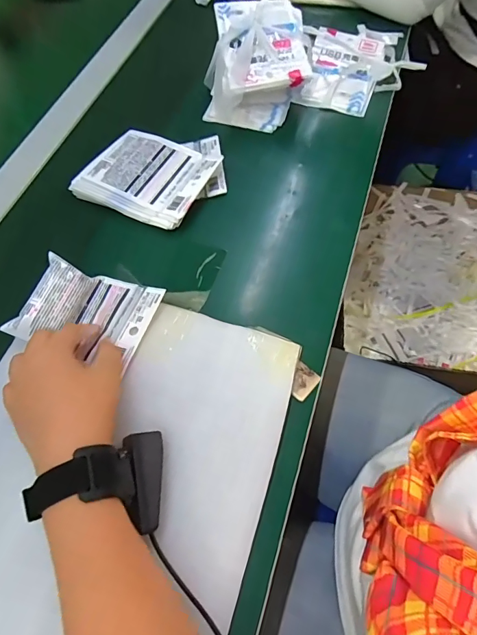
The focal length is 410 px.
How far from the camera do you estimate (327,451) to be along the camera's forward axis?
20.26 inches

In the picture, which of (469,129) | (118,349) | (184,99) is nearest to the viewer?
(118,349)

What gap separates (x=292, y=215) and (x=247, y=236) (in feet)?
0.191

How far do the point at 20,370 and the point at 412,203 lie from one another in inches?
34.77

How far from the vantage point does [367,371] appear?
1.816 feet

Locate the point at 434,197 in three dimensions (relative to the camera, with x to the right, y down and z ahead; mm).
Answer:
(425, -263, 910)

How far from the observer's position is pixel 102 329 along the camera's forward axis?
0.380m

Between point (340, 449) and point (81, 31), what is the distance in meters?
1.455

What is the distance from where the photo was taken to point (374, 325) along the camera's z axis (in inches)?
40.50

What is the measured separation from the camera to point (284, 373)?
37.2cm

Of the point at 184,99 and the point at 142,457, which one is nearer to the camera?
the point at 142,457

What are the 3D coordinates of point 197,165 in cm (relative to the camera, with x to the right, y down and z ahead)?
(-5.0, -18.0, 47.3)

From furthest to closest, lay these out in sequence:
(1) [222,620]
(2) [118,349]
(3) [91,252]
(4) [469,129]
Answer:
1. (4) [469,129]
2. (3) [91,252]
3. (2) [118,349]
4. (1) [222,620]

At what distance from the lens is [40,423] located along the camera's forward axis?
0.276 m

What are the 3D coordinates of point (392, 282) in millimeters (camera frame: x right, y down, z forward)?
(401, -93, 1096)

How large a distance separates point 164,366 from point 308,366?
0.133 metres

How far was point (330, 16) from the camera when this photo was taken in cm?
66.9

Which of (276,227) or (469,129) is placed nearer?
(276,227)

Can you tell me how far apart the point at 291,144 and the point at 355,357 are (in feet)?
1.017

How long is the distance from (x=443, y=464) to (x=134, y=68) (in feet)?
2.592

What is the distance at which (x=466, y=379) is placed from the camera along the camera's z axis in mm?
690

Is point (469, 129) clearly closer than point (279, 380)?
No

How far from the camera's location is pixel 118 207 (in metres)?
0.460
